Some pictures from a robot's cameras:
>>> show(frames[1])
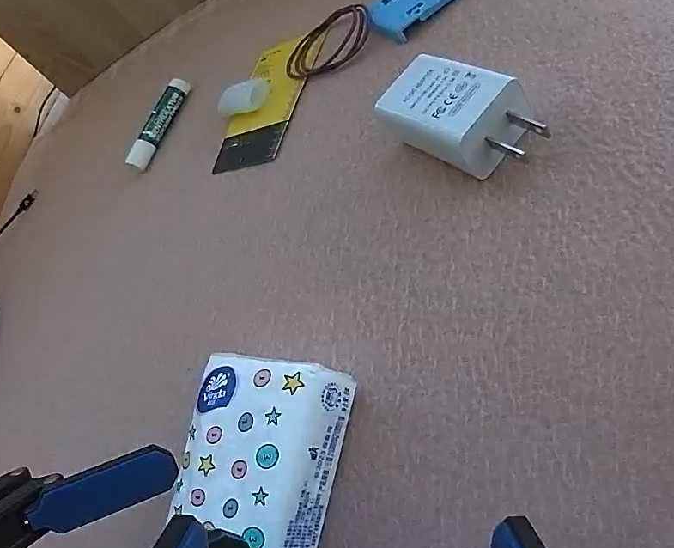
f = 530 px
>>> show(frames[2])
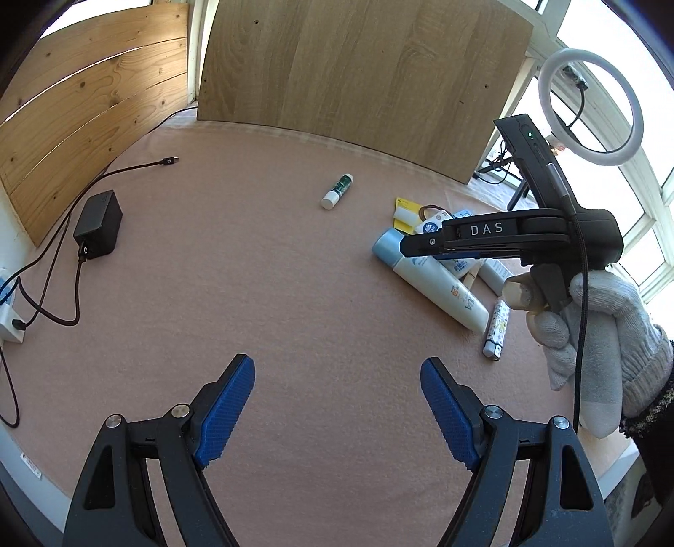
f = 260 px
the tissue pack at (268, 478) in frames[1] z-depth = 0.146 m
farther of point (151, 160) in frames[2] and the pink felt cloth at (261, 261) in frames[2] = point (151, 160) in frames[2]
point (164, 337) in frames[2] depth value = 0.169 m
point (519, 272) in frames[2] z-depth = 0.334 m
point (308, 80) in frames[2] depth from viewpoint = 0.331 m
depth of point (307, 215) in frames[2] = 0.279 m
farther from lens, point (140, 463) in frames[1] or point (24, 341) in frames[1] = point (24, 341) in frames[1]
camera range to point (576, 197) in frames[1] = 0.157 m
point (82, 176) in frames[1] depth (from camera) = 0.419 m
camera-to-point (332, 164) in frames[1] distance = 0.230 m
